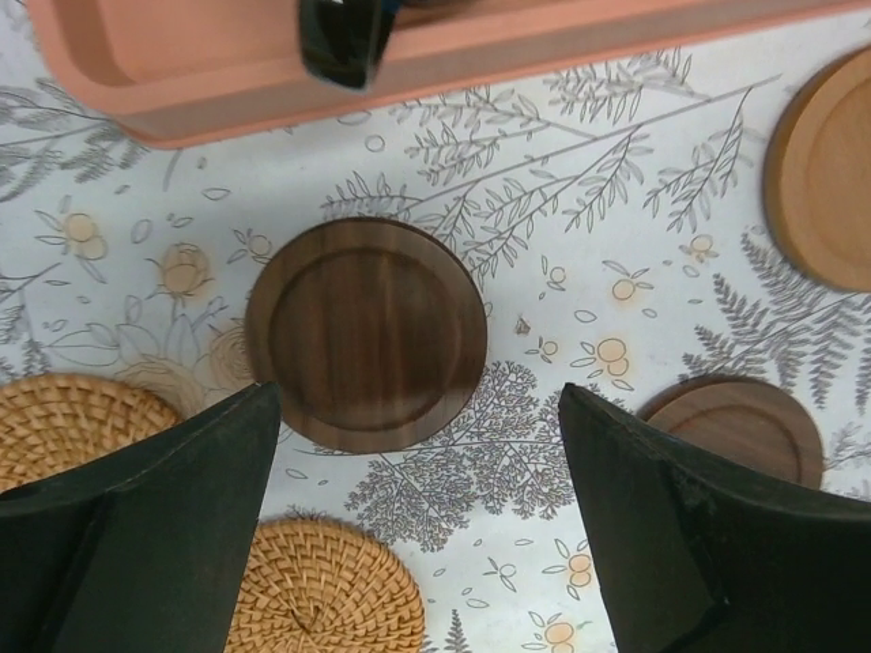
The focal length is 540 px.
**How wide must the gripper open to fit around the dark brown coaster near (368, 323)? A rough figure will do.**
88 mm or so.

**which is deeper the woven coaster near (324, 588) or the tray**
I'd go with the woven coaster.

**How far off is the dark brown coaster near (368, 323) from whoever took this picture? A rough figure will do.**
197 mm, roughly.

